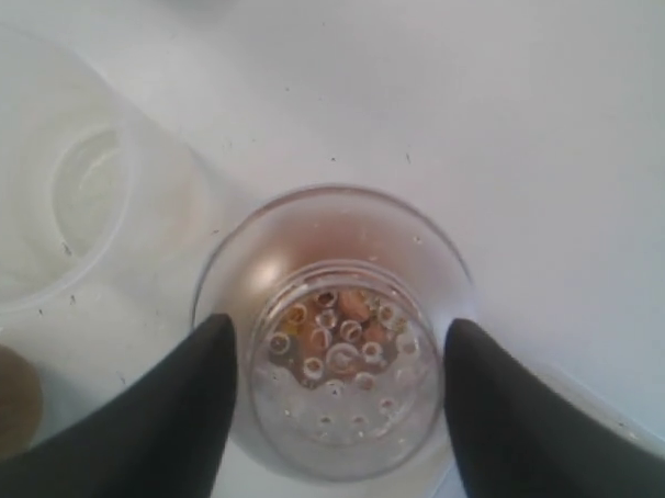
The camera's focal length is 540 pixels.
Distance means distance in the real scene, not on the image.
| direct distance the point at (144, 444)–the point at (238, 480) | 25.8 cm |
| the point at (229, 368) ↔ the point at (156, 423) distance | 3.8 cm |
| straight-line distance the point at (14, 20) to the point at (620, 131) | 35.4 cm |
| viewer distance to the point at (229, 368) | 11.4 cm |
